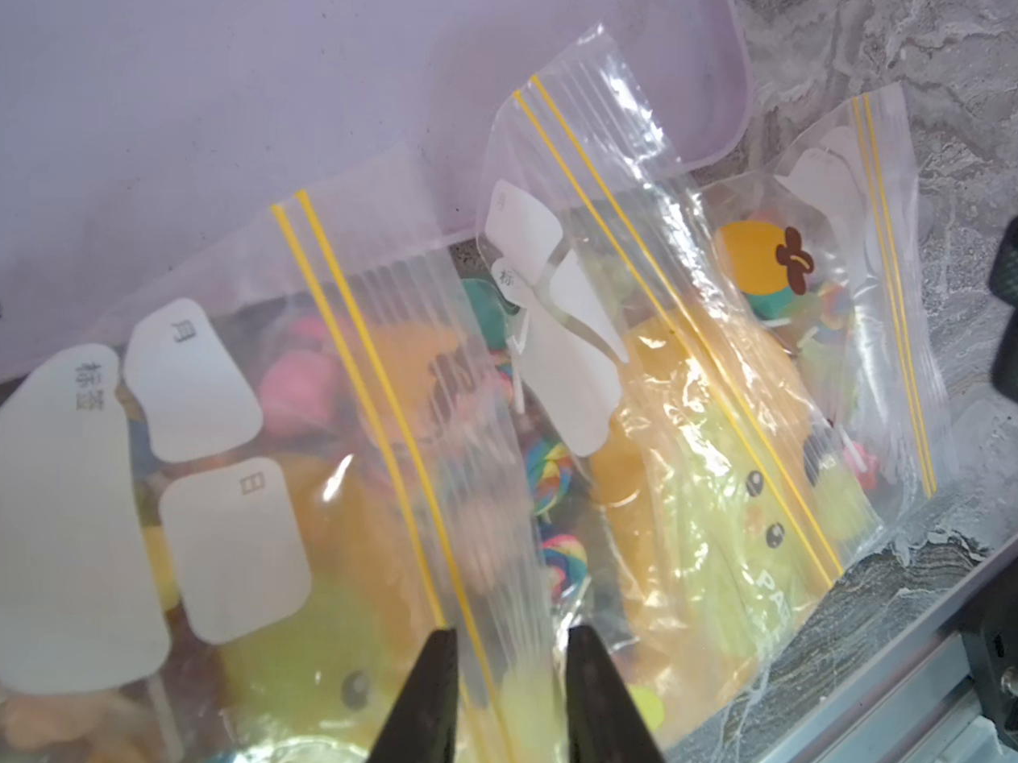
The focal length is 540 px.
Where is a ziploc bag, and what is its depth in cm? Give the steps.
Pixel: (695, 432)
Opposite edges: (520, 89), (775, 653)
Size in pixels = √((775 − 520)² + (653 − 89)²) = 619 px
True size ≈ 17.2 cm
Depth = focal length × true size / size in pixels = 540 × 17.2 / 619 = 15.0 cm
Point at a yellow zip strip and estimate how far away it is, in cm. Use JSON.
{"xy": [835, 573], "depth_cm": 18.4}
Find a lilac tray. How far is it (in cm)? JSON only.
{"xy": [56, 66], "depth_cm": 14.5}
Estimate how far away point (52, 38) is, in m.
0.145
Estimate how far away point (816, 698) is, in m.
0.233
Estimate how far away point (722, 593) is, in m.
0.159
